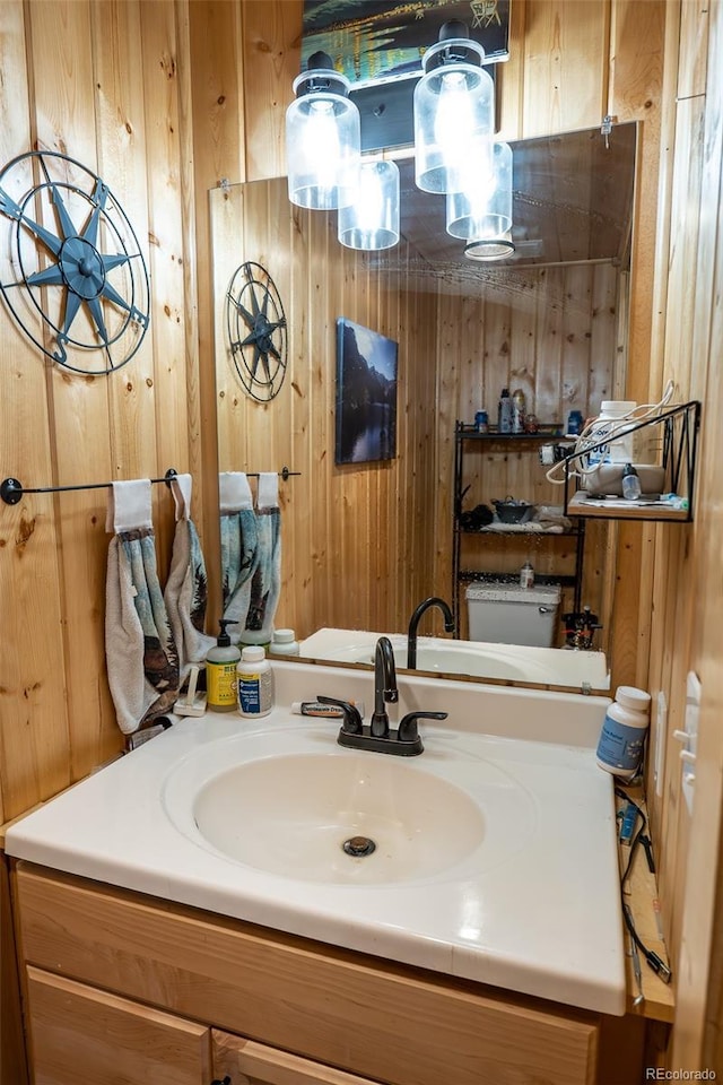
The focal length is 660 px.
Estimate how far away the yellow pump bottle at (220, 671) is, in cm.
140.0
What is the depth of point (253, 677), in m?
1.372
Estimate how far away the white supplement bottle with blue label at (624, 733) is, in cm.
111.5
